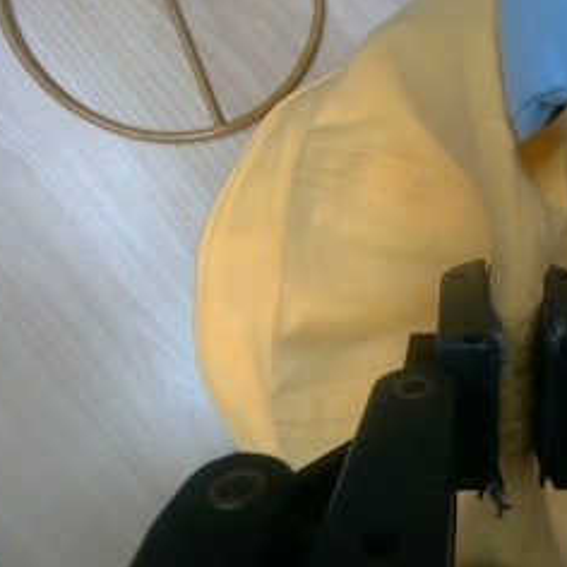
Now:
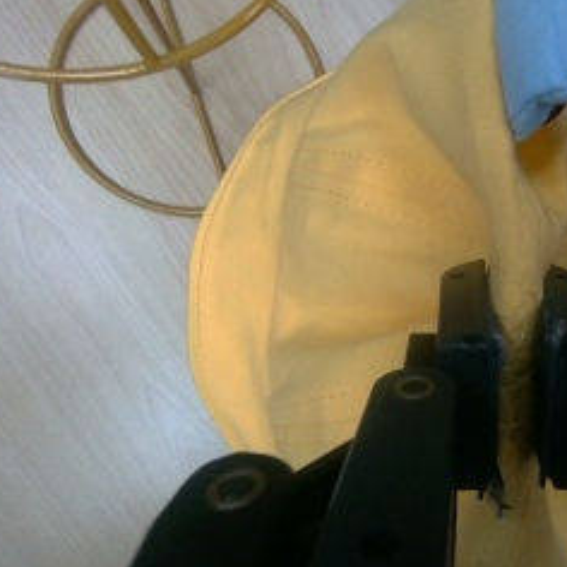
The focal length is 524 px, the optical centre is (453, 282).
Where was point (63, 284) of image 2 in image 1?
[36, 225]
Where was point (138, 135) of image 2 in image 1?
[104, 46]
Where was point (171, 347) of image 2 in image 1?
[164, 293]
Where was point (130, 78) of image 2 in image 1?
out of view
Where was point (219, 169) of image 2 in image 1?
[203, 84]
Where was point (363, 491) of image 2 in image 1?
on the gripper
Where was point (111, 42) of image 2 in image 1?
out of view
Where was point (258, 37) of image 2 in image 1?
out of view
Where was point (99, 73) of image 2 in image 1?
out of view
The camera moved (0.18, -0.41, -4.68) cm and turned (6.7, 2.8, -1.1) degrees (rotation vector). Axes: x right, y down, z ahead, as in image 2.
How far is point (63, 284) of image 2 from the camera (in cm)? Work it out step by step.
Same point in image 1: (36, 225)
Lens distortion: small
Corrected for the turn = (36, 225) rotated by (-6.7, -2.8, 1.1) degrees = (-4, 277)
Parallax in x = -4 - 63 = -67 px
Pixels from centre = -4 - 453 = -457 px
Depth = (focal length · move right - pixels from centre · move ahead) / parallax = (524 · 0.18 - (-457) · (-4.68)) / (-67) = (94.32 - 2138.76) / (-67) = -2044.44 / (-67) = 30.5 cm
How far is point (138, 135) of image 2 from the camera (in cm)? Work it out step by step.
Same point in image 1: (104, 46)
Lens distortion: small
Corrected for the turn = (104, 46) rotated by (-6.7, -2.8, 1.1) degrees = (87, 103)
Parallax in x = 87 - 138 = -51 px
Pixels from centre = 87 - 453 = -366 px
Depth = (focal length · move right - pixels from centre · move ahead) / parallax = (524 · 0.18 - (-366) · (-4.68)) / (-51) = (94.32 - 1712.88) / (-51) = -1618.56 / (-51) = 31.7 cm
